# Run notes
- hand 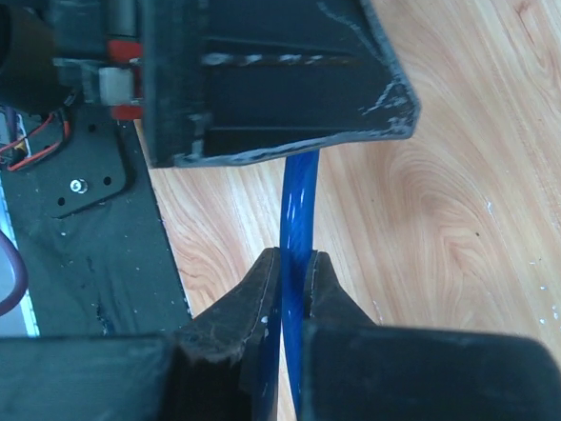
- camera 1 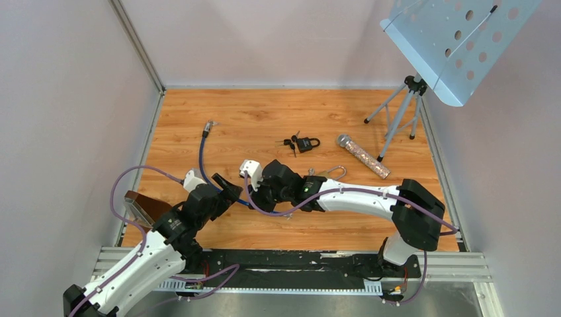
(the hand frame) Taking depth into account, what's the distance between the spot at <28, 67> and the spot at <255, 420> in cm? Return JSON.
{"value_cm": 25.9}
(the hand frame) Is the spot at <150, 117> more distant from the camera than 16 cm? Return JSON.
{"value": false}
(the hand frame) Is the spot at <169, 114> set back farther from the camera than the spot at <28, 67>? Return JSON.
{"value": false}
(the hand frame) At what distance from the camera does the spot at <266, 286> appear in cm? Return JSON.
{"value_cm": 10.8}
